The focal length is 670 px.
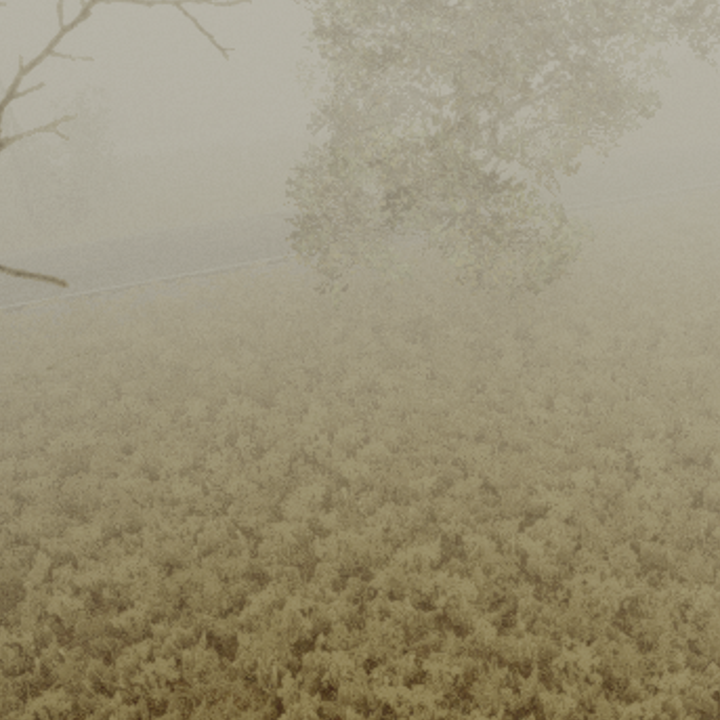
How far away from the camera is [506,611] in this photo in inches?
354

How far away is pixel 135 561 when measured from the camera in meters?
9.82

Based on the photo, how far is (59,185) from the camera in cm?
3142

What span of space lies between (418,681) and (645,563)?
3754mm

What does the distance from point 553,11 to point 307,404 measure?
31.9ft

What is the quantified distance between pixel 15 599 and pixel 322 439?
556 cm

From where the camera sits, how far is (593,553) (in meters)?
9.22

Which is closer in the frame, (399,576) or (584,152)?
(399,576)

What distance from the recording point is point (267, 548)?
10155mm

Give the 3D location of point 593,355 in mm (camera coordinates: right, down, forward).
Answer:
(5030, -67, 14726)

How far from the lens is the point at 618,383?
1385cm

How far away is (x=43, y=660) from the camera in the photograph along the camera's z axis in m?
8.53

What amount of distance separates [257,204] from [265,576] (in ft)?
81.6

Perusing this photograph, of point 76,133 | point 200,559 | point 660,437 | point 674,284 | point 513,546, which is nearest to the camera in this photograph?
point 513,546

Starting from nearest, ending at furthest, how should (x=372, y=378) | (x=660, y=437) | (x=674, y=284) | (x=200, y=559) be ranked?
(x=200, y=559)
(x=660, y=437)
(x=372, y=378)
(x=674, y=284)

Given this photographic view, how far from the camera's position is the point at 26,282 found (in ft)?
78.4

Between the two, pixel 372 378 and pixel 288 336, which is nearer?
pixel 372 378

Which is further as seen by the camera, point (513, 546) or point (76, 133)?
point (76, 133)

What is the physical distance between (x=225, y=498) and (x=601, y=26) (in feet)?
39.5

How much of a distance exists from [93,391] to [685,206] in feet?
68.8

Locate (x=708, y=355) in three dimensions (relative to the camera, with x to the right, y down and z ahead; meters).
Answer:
(7.25, -0.06, 14.22)
